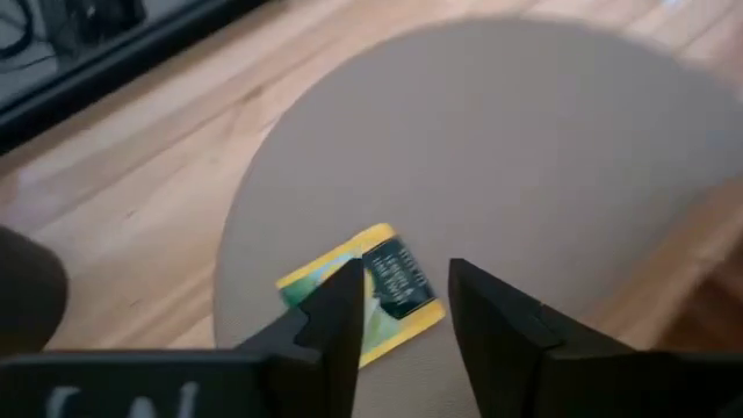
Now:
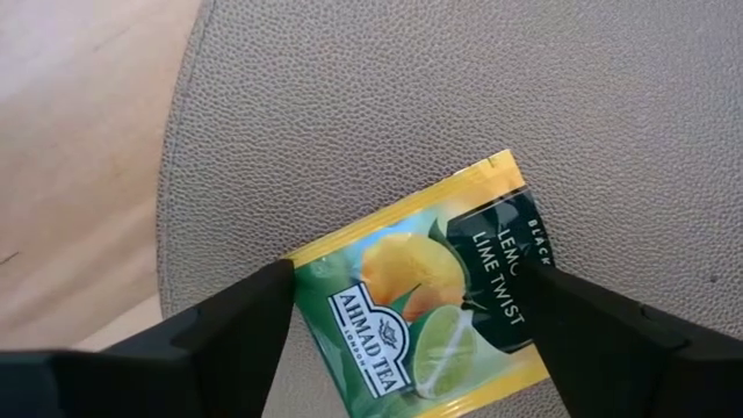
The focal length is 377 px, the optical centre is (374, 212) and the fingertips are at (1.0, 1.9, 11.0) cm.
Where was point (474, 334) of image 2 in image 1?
[381, 311]
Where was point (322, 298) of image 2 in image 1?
[299, 300]
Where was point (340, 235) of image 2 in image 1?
[305, 268]
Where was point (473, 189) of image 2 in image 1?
[370, 239]
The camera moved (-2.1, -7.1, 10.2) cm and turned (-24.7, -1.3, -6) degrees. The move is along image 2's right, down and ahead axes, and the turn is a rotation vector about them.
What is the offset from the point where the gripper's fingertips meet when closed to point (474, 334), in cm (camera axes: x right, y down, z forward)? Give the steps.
In image 1: (381, 311)
Lens distortion: small
With the camera's turn undone = (381, 311) rotated by (24.7, 1.3, 6) degrees = (388, 147)
Disparity in y = 147 − 334 = -187 px
Pixels from centre = 147 − 212 = -65 px
Depth = (focal length × move down − pixels from centre × move ahead) ÷ disparity = (377 × (-7.1) − (-65) × 10.2) ÷ (-187) = (-2676.7 − (-663)) ÷ (-187) = -2013.7 ÷ (-187) = 10.8 cm
Right of the camera = (x − centre x) × depth ÷ focal length = (474 − 374) × 10.8 ÷ 377 = 2.9 cm
Down from the camera = (y − centre y) × depth ÷ focal length = (334 − 212) × 10.8 ÷ 377 = 3.5 cm
From the fingertips = (right, down, depth) − fingertips = (2.9, 3.5, 10.8) − (1.0, 1.9, 11.0) = (1.9, 1.6, -0.2) cm
Between the fingers? maybe
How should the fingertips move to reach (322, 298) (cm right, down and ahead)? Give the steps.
In image 1: (299, 300)
Lens distortion: small
With the camera's turn undone = (299, 300) rotated by (24.7, 1.3, 6) degrees = (308, 127)
Disparity in y = 127 − 298 = -171 px
Pixels from centre = 127 − 212 = -85 px
Depth = (focal length × move down − pixels from centre × move ahead) ÷ disparity = (377 × (-7.1) − (-85) × 10.2) ÷ (-171) = (-2676.7 − (-867)) ÷ (-171) = -1809.7 ÷ (-171) = 10.6 cm
Right of the camera = (x − centre x) × depth ÷ focal length = (322 − 374) × 10.6 ÷ 377 = -1.5 cm
Down from the camera = (y − centre y) × depth ÷ focal length = (298 − 212) × 10.6 ÷ 377 = 2.4 cm
From the fingertips = (right, down, depth) − fingertips = (-1.5, 2.4, 10.6) − (1.0, 1.9, 11.0) = (-2.5, 0.5, -0.4) cm
Between the fingers? maybe
